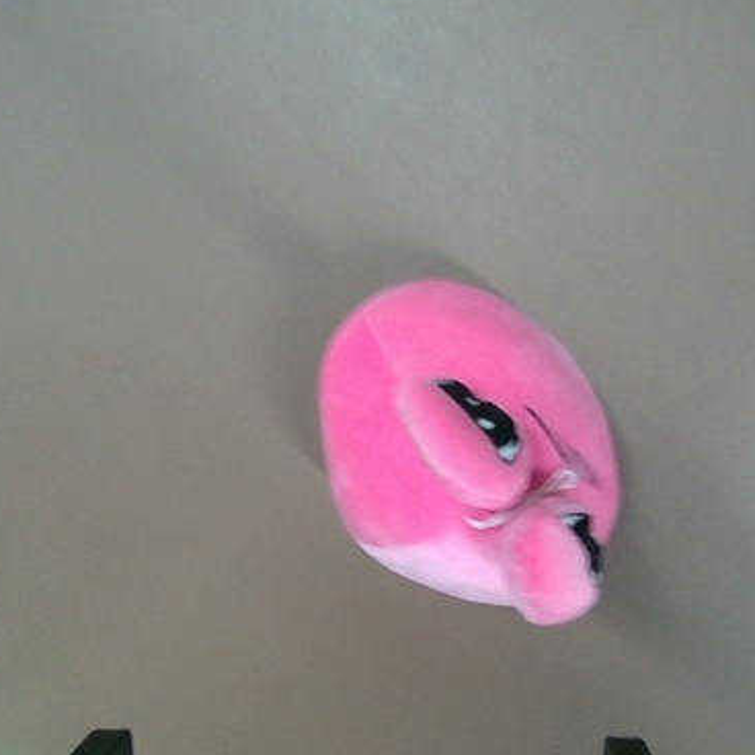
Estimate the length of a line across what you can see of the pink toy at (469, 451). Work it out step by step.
Real span ~ 14.3 cm
Endpoints: (425, 583), (518, 311)
Apparent span = sqrt((518 - 425)**2 + (583 - 311)**2) = 287 px
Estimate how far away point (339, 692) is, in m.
0.546
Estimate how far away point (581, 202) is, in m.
0.443
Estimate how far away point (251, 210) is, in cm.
47.1
